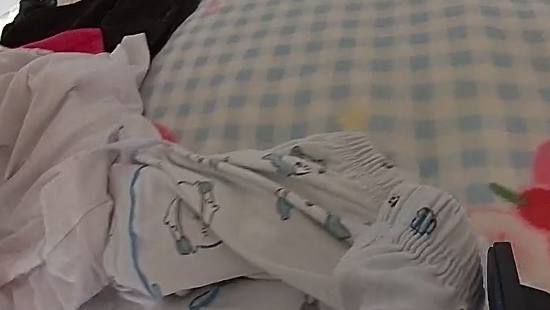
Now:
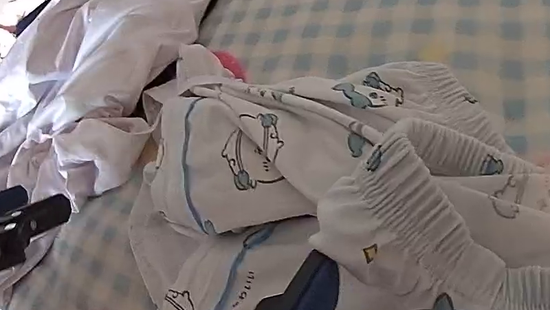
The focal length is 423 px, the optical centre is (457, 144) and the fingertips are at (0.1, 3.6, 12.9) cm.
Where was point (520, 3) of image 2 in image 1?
[430, 64]
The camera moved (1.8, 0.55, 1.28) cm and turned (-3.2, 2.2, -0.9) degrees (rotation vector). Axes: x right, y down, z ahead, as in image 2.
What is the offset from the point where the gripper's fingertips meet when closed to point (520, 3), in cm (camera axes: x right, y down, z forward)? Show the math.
Match in image 1: (430, 64)
Lens distortion: too large to triangulate
Depth by eye ≈ 28.7 cm
Right of the camera ≈ 4.5 cm
Down from the camera ≈ -10.0 cm
Offset = (right, down, depth) - fingertips = (4.5, -10.0, 28.7) - (0.1, 3.6, 12.9) = (4.4, -13.6, 15.8) cm
If I closed now, would that point be between the fingertips? no
